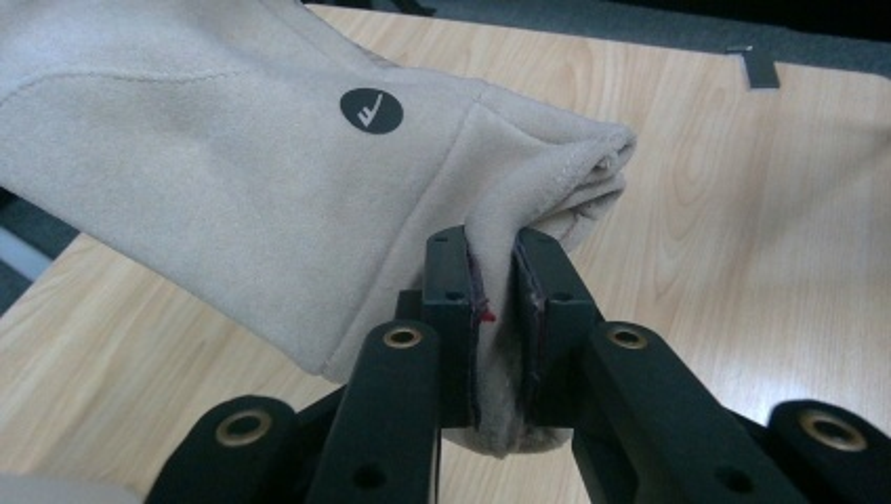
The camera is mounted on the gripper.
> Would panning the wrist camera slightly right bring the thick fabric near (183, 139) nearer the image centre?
No.
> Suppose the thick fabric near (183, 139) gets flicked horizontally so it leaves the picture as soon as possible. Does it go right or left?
Left.
